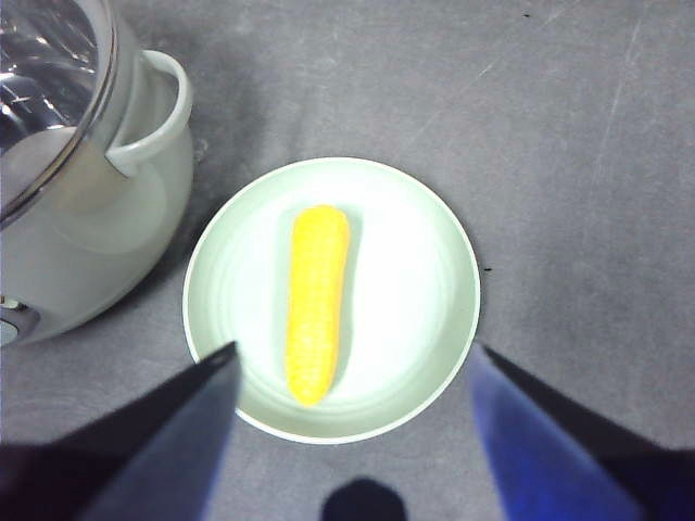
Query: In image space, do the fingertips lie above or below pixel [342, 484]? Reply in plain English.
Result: In the picture, the fingertips are above pixel [342, 484].
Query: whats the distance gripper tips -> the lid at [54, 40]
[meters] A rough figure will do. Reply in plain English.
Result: The gap between the jaw tips and the lid at [54, 40] is about 0.36 m.
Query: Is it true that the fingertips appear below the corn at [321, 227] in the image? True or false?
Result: True.
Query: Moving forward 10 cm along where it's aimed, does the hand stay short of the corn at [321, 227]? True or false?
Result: true
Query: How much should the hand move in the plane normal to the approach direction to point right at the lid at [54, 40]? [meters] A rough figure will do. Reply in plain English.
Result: To center the lid at [54, 40] on the tool axis, the gripper moves 0.21 m to the left and 0.09 m up.
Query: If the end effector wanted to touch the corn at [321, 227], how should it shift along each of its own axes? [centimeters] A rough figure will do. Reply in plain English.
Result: Using the gripper's own axes, the move from the fingertips to the corn at [321, 227] is 2 cm to the left, 3 cm down and 20 cm forward.
